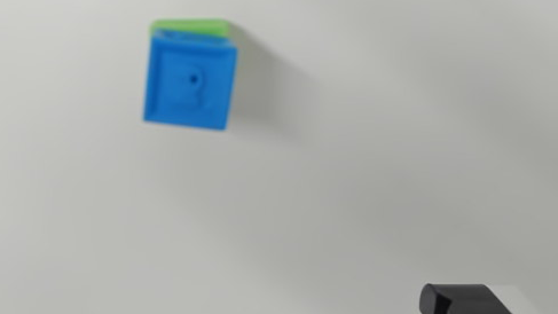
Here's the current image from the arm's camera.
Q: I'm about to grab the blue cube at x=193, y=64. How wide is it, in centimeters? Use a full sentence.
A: The blue cube at x=193, y=64 is approximately 5.2 cm in width.
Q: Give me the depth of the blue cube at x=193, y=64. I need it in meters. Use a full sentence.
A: From the viewpoint of this photo, the blue cube at x=193, y=64 is 0.357 m away.
